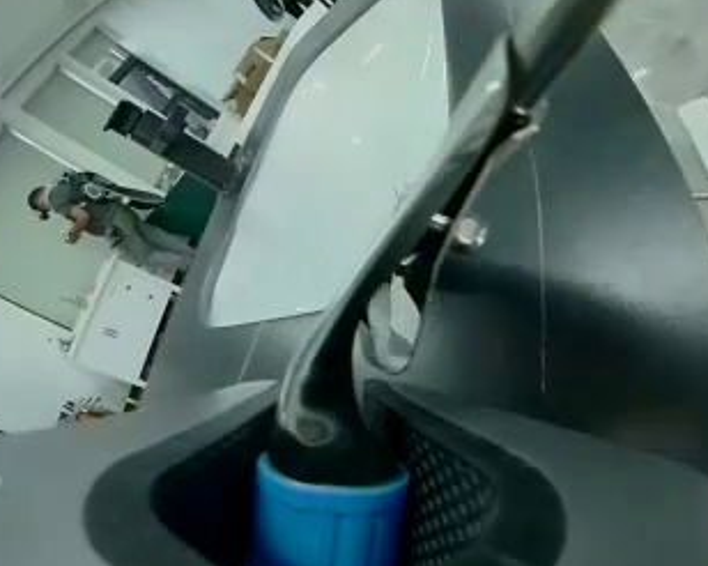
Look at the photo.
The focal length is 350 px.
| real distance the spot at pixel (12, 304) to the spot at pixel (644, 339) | 4.18 meters |
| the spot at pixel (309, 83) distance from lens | 0.43 meters |
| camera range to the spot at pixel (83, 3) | 2.73 meters |
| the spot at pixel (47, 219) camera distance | 2.90 meters |
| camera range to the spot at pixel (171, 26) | 3.99 meters |
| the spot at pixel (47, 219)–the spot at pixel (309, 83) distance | 4.06 meters |
